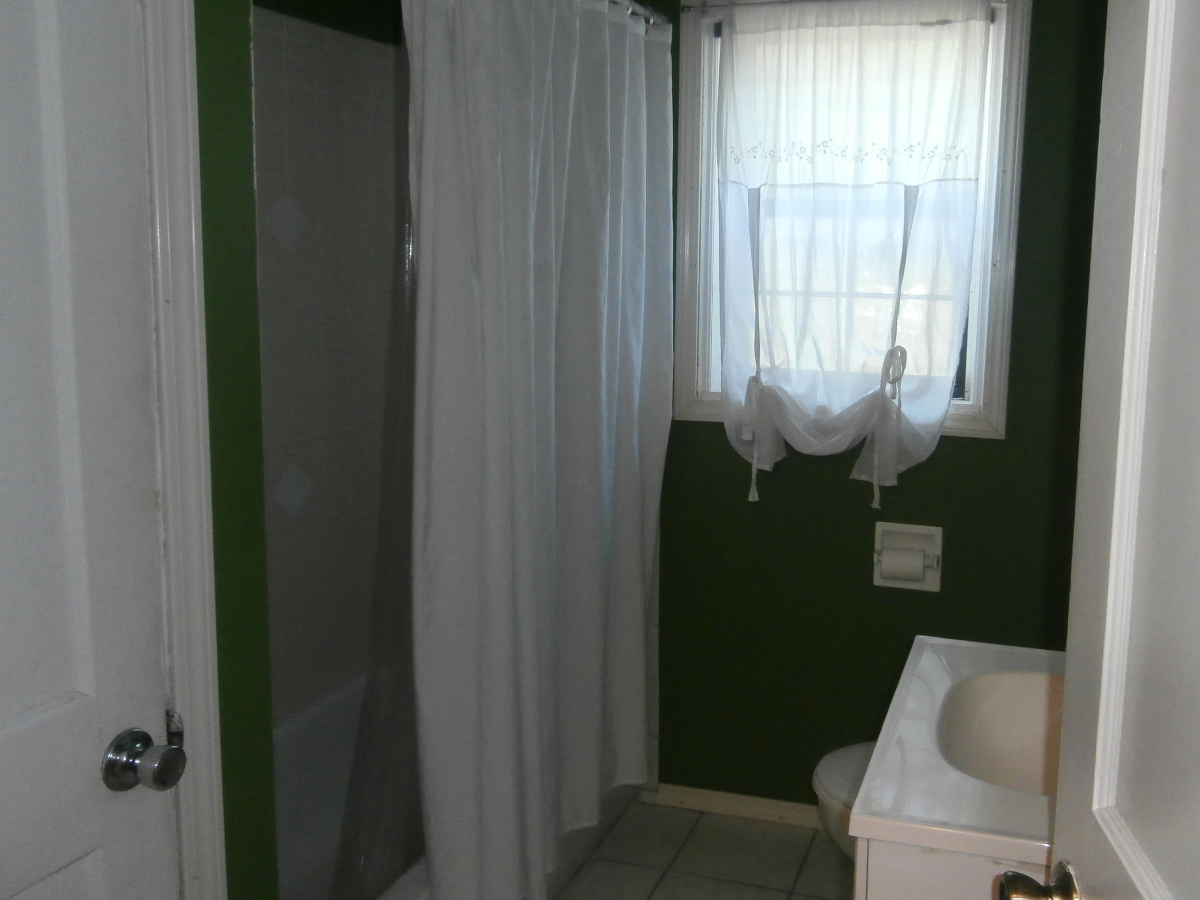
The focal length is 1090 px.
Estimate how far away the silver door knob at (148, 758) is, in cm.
119.4
